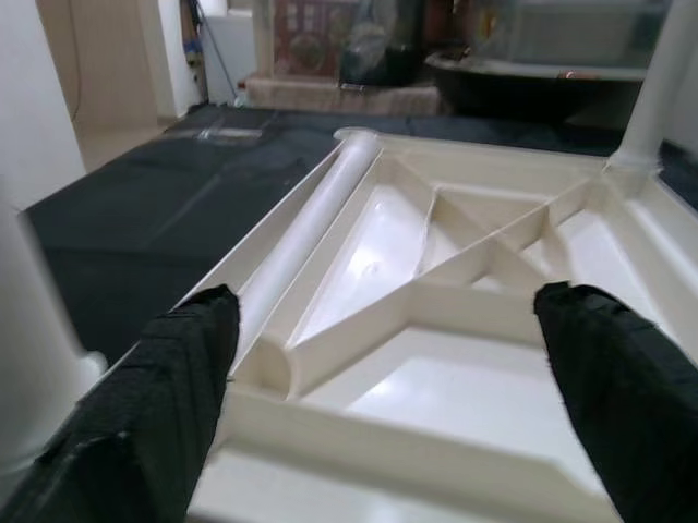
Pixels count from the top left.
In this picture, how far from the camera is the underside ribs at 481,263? around 29.9 centimeters
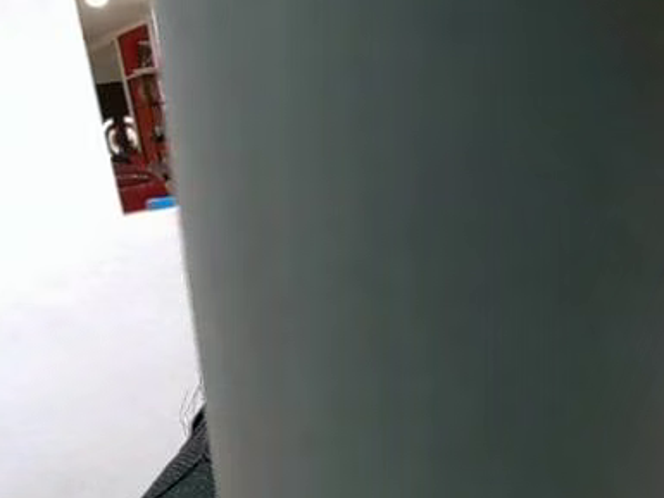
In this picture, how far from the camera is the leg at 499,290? around 4.9 centimeters
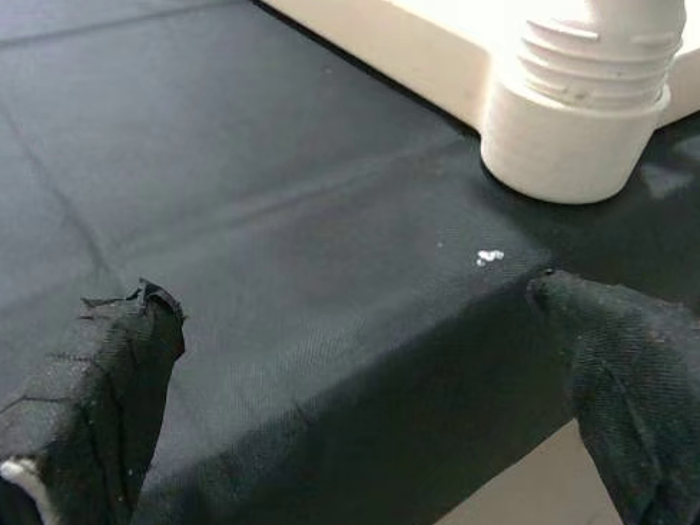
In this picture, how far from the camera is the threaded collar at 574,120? around 18.1 centimeters
